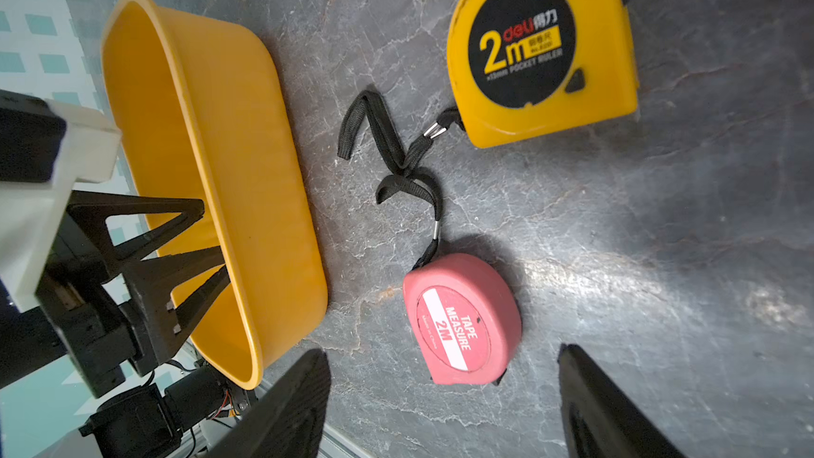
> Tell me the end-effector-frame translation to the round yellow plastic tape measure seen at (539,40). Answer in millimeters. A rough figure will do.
29 mm to the right, 83 mm up, 44 mm forward
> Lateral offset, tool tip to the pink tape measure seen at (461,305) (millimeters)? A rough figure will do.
9 mm to the right
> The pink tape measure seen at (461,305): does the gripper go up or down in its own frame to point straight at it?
down
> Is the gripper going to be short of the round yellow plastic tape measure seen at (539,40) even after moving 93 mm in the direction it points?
no
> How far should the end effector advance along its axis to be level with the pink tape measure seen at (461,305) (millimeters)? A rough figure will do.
approximately 49 mm
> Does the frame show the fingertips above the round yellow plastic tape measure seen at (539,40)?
no
